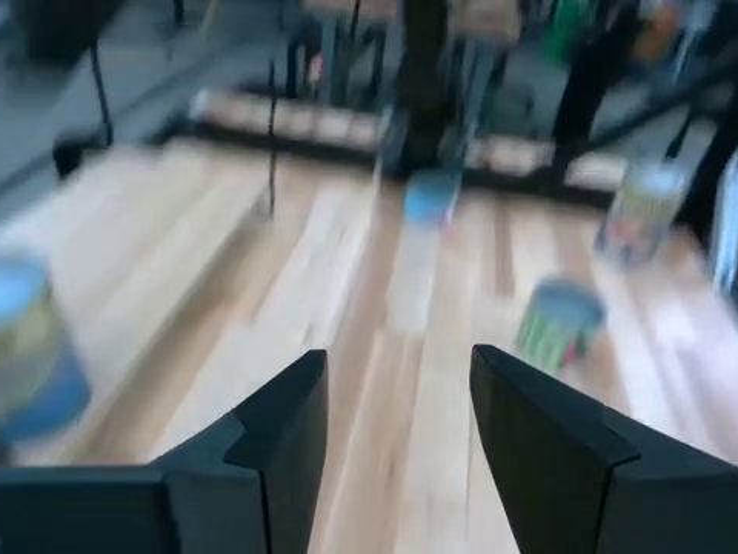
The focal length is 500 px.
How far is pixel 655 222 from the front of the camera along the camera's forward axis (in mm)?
563

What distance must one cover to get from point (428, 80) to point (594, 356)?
0.354 meters

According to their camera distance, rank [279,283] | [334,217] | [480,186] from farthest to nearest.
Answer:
[480,186] → [334,217] → [279,283]

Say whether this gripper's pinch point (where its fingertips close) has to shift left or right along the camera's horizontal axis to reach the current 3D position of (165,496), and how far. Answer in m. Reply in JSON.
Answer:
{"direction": "left", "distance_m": 0.021}

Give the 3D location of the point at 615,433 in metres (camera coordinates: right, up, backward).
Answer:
(0.033, -0.021, -0.067)

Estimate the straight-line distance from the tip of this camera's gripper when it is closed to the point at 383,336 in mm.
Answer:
351

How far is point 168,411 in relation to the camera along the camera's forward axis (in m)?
0.371

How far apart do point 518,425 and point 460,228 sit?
1.822ft

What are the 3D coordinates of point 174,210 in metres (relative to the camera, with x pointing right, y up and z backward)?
(-0.201, 0.069, -0.507)

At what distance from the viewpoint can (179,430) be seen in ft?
1.181

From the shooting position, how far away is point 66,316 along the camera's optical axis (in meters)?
0.373

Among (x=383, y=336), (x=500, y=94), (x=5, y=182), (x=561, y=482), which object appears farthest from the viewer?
(x=500, y=94)

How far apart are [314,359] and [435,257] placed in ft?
1.563

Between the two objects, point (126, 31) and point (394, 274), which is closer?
point (394, 274)

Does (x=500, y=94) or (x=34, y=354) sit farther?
(x=500, y=94)

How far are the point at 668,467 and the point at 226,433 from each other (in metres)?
0.054

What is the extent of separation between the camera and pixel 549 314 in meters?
0.423

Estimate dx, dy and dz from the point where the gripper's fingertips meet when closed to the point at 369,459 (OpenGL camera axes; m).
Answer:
(-0.006, -0.112, -0.249)

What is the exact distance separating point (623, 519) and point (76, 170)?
722 millimetres

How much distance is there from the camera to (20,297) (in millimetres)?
248

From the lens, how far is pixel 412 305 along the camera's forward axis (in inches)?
19.64

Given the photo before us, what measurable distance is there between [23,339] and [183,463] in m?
0.246

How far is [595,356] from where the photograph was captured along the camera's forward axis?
46.9 cm

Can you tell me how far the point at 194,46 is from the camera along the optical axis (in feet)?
12.796

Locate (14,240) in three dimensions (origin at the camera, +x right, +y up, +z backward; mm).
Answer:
(-322, 33, -438)

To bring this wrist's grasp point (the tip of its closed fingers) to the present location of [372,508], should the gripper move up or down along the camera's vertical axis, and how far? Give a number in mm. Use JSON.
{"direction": "down", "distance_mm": 135}
